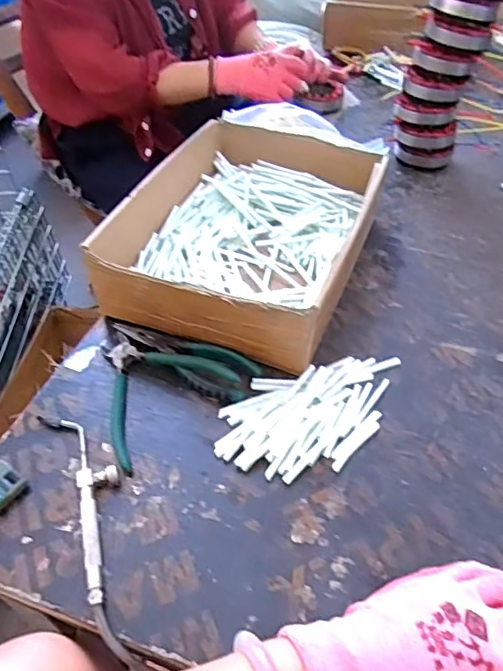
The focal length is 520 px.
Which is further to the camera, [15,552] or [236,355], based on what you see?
[236,355]

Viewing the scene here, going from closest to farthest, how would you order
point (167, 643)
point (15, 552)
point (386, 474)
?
point (167, 643)
point (15, 552)
point (386, 474)

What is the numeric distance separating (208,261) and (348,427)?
253 millimetres

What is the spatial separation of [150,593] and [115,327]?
0.267 metres

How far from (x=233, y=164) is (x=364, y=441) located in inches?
16.92

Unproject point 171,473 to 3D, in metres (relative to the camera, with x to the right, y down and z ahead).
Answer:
(-0.068, 0.116, 0.441)

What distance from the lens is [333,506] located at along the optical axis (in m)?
0.422

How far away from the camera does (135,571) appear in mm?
385

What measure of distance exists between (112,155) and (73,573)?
816 millimetres

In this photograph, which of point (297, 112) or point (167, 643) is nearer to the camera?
point (167, 643)

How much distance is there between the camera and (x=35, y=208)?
1.108 metres

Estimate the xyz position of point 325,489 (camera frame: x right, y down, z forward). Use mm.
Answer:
(61, 127, 431)

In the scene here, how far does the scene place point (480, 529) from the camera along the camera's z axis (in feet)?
1.343

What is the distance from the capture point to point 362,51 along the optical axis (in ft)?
3.452

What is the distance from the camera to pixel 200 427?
18.64 inches

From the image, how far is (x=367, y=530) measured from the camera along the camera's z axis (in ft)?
1.342

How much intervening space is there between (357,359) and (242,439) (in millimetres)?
146

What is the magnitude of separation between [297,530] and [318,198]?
42.1cm

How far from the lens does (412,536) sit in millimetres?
405

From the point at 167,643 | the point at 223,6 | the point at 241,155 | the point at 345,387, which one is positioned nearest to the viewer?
the point at 167,643

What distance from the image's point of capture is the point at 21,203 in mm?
1063

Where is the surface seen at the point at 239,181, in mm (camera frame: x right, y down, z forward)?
(-15, -202, 686)
